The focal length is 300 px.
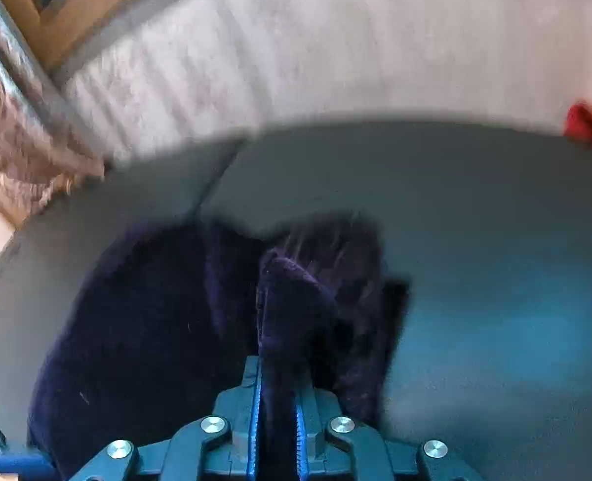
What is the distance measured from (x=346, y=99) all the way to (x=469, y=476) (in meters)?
0.474

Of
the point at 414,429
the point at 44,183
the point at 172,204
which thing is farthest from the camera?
the point at 44,183

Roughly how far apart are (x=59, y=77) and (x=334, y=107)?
613 millimetres

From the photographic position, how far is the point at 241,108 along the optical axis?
489mm

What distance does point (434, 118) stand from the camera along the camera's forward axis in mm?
377

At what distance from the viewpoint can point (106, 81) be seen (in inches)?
18.51

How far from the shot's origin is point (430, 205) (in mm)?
249

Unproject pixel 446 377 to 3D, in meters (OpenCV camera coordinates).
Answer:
(0.088, 0.074, 0.145)

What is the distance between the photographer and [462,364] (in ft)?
0.482

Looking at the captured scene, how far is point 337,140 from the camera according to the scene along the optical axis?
38.1 centimetres

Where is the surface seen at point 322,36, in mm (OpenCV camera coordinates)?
(41, -294, 363)

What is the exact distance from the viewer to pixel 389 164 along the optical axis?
311mm

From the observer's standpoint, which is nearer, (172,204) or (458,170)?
(458,170)

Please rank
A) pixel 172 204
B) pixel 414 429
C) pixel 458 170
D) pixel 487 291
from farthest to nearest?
pixel 172 204
pixel 458 170
pixel 487 291
pixel 414 429

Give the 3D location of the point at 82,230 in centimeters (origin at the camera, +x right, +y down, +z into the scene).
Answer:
(-38.9, -3.1, 45.9)

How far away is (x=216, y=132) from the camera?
53.5 centimetres

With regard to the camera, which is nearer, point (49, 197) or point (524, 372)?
point (524, 372)

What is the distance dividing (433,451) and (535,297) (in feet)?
0.554

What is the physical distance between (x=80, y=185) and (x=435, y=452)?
86.0cm

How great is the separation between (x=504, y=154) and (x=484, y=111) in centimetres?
12.3

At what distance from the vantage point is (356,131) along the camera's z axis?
0.389 meters

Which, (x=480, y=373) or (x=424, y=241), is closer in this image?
(x=480, y=373)

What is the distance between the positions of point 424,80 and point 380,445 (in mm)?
446
